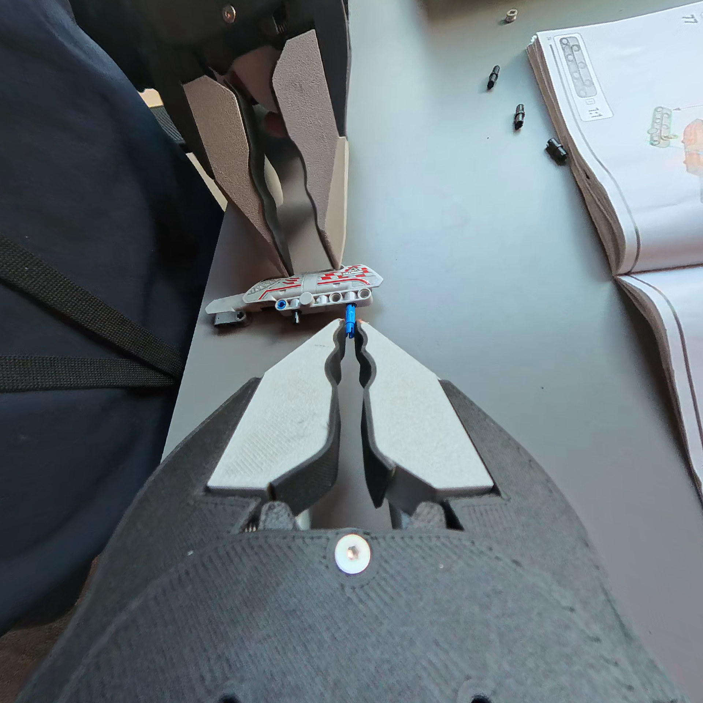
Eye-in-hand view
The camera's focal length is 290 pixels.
Find which of the open instruction booklet @ 627,152 and pixel 646,510 lies farther from the camera.
The open instruction booklet @ 627,152
Find which of pixel 411,376 and the panel @ 315,283 lies farther from the camera.
The panel @ 315,283
Find which of the beam @ 331,298 and pixel 357,351 lies farther from the camera.
The beam @ 331,298
Find which of pixel 199,398 and pixel 456,419 lies farther from the camera.
Pixel 199,398
